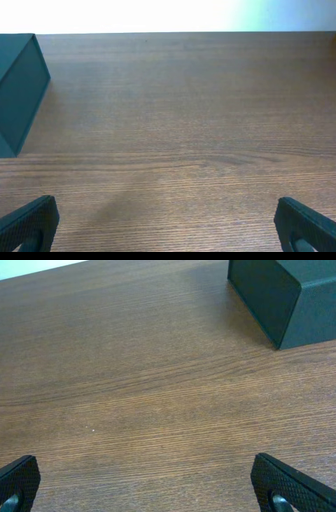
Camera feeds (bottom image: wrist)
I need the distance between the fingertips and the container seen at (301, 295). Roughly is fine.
About 23 cm.
